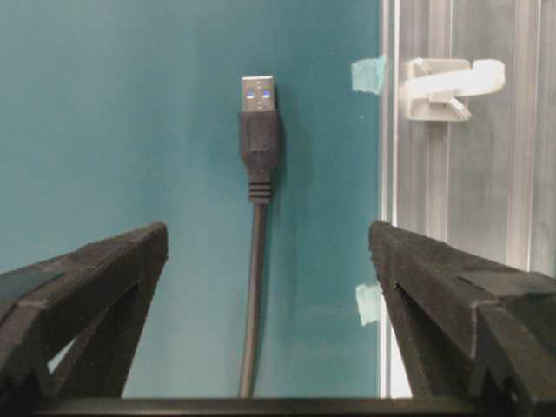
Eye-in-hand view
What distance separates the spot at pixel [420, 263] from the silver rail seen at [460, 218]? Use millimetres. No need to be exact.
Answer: Roughly 93 millimeters.
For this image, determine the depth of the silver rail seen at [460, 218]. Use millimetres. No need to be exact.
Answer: Roughly 200 millimeters.
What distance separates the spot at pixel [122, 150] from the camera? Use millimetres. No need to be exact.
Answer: Roughly 220 millimeters.
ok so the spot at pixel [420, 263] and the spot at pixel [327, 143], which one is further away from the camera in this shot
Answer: The spot at pixel [327, 143].
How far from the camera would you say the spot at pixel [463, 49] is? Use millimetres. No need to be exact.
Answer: Roughly 190 millimeters.
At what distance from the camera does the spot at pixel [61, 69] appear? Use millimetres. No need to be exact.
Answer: Roughly 215 millimeters.
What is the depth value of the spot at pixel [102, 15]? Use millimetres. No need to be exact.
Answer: Roughly 212 millimeters.
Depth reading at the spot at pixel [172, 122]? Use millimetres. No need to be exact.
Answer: Roughly 218 millimeters.
